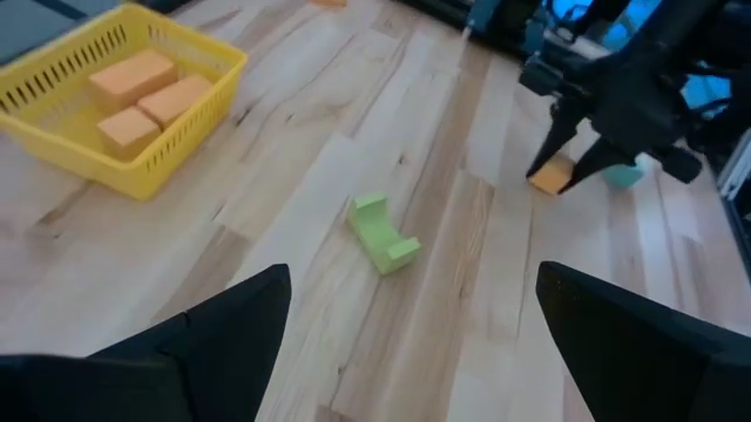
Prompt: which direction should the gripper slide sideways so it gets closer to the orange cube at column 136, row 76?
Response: left

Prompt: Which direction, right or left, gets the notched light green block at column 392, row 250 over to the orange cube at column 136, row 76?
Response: left

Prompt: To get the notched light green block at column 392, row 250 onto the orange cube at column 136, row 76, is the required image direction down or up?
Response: up

